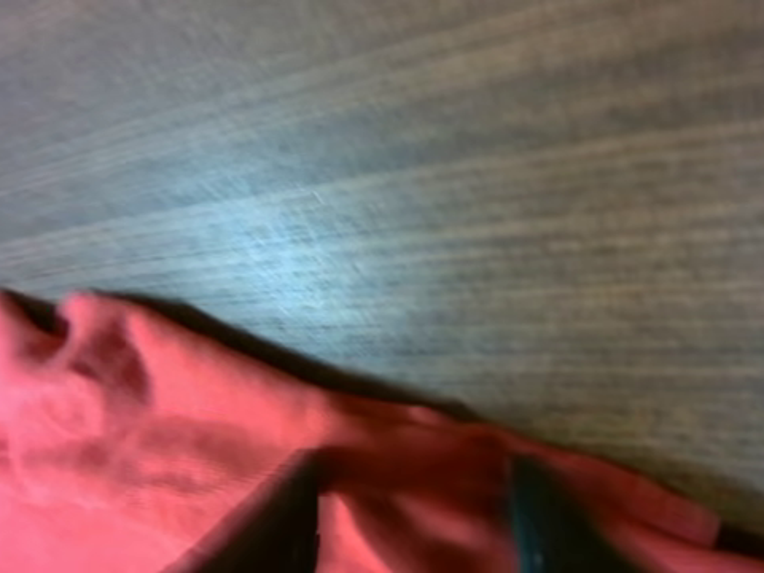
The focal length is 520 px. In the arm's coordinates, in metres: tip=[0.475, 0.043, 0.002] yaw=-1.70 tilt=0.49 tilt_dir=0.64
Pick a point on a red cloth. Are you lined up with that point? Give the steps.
Red cloth: pixel (110, 428)
Spot straight below the gripper: (442, 455)
Gap right in the image ≈ -0.091 m
Gap up in the image ≈ -0.007 m, ignoring height (the point only appears above the landing spot because of the viewpoint)
Image right, in the arm's axes = (cos(yaw), sin(yaw)) = (cos(-1.70), sin(-1.70)) = (-0.129, -0.992)
Image up, in the arm's axes = (-sin(yaw), cos(yaw)) = (0.992, -0.129)
Move = gap right × image right + gap up × image up = -0.091 × (-0.129, -0.992) + (-0.007) × (0.992, -0.129) = (0.005, 0.091) m
New position = tip + move = (0.475, 0.043) + (0.005, 0.091) = (0.480, 0.134) m
Length of the move = √(0.005² + 0.091²) = 0.091 m
Lined up (within 0.02 m)? 0.091 ≥ 0.02, so no
